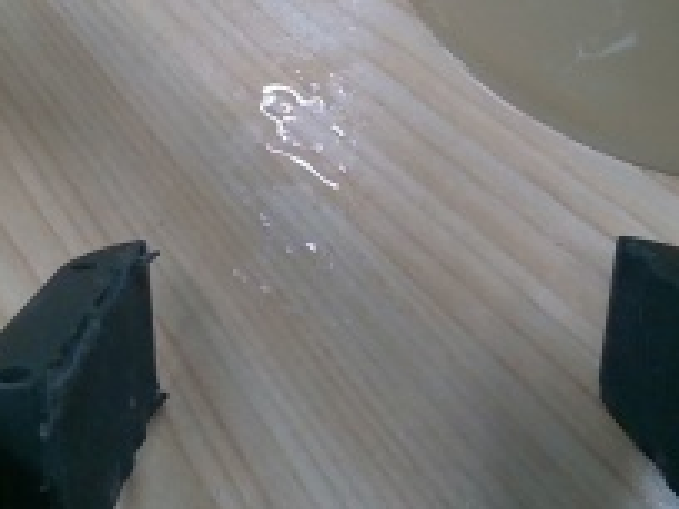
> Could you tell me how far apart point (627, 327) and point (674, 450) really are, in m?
0.015 meters
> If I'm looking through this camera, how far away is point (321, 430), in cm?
10.2 centimeters
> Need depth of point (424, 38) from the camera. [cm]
13.9 centimeters
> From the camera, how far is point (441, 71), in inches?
5.3 inches
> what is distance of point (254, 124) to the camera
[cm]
12.8 centimeters
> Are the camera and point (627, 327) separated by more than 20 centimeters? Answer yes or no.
no
